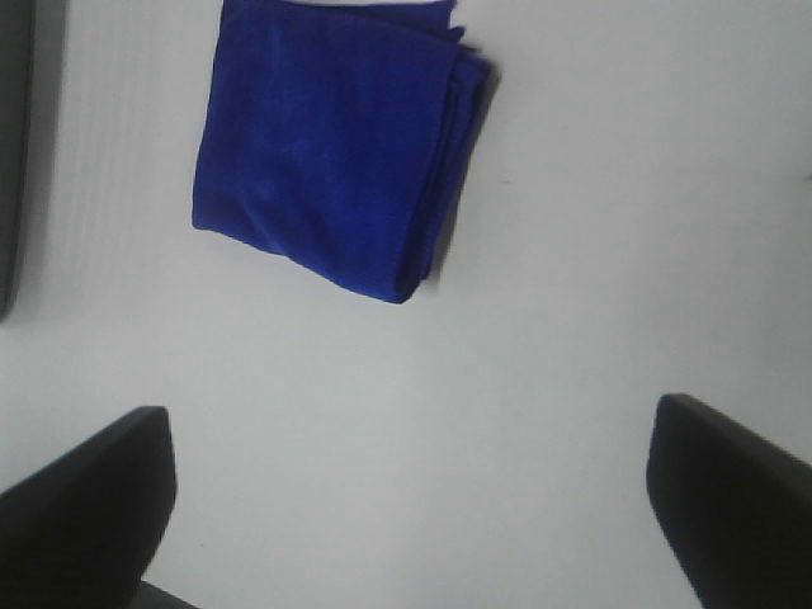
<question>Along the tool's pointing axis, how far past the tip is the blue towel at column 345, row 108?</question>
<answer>28.0 centimeters</answer>
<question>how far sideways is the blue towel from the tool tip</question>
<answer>2.9 centimeters to the left</answer>
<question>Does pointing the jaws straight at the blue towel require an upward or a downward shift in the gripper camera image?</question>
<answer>up</answer>
